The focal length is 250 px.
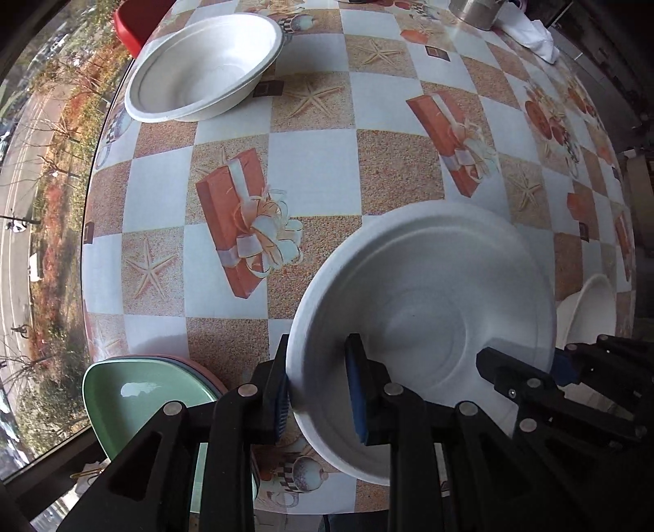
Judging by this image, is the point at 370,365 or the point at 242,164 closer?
the point at 370,365

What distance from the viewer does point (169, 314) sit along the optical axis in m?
0.16

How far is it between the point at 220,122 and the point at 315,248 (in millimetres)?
127

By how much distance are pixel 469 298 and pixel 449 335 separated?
0.02 m

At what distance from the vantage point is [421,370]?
13.1 cm

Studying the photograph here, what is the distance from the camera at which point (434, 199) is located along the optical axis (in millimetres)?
157

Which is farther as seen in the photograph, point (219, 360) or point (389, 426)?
point (219, 360)

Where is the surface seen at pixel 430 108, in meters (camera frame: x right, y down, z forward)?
(0.089, -0.138, 0.156)

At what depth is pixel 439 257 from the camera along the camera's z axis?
0.362 feet

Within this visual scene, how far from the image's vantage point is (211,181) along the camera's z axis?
15.8cm

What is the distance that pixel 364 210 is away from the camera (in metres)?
0.16

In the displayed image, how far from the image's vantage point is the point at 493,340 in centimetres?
12.3

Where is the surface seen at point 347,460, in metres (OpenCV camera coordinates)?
(0.012, 0.083, 0.094)

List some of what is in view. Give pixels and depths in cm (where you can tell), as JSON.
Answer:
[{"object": "white cloth", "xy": [529, 32]}, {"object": "red chair", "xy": [131, 24]}, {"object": "metal can", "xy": [476, 12]}, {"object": "table", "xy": [392, 163], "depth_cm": 15.7}, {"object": "white paper bowl", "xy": [429, 310], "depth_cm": 12.7}]

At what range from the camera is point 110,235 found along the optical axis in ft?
0.51

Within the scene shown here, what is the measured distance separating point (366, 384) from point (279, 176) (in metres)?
0.14

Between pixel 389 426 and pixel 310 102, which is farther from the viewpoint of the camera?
pixel 310 102

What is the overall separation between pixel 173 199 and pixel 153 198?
0.80 inches
